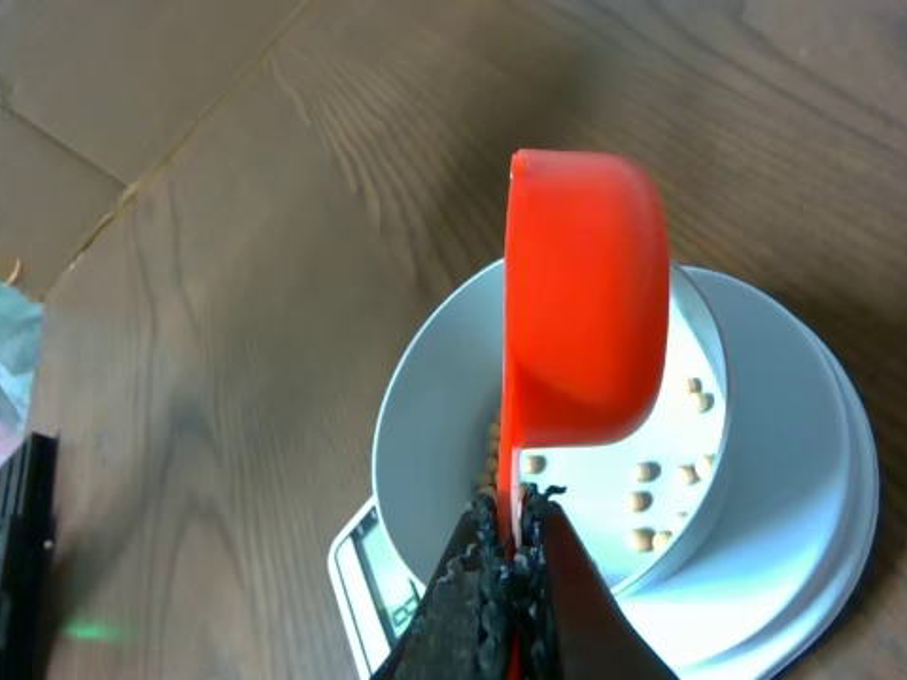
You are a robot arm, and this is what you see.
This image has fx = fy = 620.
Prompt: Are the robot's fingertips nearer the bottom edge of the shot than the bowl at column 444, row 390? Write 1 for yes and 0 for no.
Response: 1.

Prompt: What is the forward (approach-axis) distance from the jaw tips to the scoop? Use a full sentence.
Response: Along the tool axis, the scoop sits beyond the tool tip by 1.3 in.

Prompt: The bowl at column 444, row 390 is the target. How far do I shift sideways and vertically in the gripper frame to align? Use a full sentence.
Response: The in-plane displacement from the gripper axis to the bowl at column 444, row 390 amounts to 0.8 in to the left and 1.6 in down.

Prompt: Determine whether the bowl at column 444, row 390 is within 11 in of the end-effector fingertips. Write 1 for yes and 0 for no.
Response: 1

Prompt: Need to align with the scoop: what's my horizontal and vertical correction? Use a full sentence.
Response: The end effector points straight at the scoop after shifting 0.6 in to the right and 1.6 in up.

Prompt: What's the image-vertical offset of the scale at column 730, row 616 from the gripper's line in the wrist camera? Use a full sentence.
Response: To line the gripper up with the scale in its own frame, it must move 2.8 in down.

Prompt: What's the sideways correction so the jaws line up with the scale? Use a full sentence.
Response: Centering the tool tip on the scale calls for a sideways translation of 2.6 in to the right.

